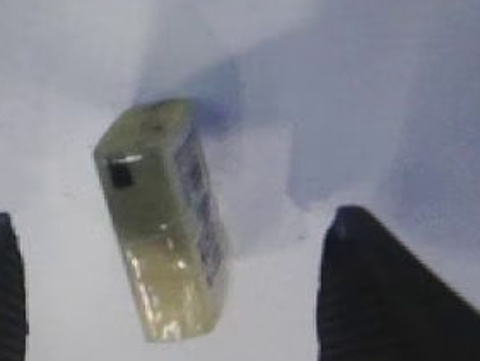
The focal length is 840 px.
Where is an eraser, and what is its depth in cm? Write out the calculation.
Location: (164, 221)
Opposite edges: (137, 107), (194, 336)
Apparent size = √((194 - 137)² + (336 - 107)²) = 236 px
Actual size ≈ 3.8 cm
Depth = focal length · actual size / apparent size = 840 · 3.8 / 236 = 13.5 cm
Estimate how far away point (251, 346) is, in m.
0.154
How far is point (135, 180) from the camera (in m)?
0.125
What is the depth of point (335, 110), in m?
0.139
